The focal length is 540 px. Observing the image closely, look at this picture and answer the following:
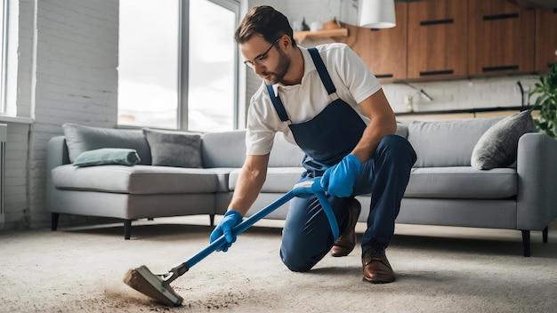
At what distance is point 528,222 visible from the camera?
7.84ft

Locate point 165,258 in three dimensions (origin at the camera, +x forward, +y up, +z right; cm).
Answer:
(236, -44, -49)

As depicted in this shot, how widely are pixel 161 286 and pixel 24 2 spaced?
299 centimetres

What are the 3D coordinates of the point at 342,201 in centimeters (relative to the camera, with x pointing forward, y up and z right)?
(202, -17, 24)

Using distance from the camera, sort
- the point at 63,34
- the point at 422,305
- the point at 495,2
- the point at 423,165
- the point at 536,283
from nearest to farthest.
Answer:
the point at 422,305, the point at 536,283, the point at 423,165, the point at 63,34, the point at 495,2

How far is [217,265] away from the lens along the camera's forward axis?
2146mm

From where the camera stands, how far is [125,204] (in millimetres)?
3047

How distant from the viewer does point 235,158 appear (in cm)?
415

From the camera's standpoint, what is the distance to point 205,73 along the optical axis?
5.73 meters

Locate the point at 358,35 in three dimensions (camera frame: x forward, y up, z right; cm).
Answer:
(651, 145, 95)

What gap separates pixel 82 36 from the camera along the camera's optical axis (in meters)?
4.09

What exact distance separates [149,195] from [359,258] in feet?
4.57

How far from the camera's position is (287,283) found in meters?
1.79

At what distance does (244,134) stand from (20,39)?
1686 mm

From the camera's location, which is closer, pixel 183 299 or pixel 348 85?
pixel 183 299

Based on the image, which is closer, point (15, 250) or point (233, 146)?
point (15, 250)

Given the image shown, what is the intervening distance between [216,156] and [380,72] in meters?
2.94

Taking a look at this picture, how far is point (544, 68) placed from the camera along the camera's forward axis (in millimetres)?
5676

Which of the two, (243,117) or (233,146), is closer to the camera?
(233,146)

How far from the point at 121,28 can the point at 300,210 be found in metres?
3.30

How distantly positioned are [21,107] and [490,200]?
3.00 metres

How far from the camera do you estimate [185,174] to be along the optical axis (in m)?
3.34

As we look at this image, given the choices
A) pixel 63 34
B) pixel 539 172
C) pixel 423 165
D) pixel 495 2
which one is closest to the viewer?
pixel 539 172
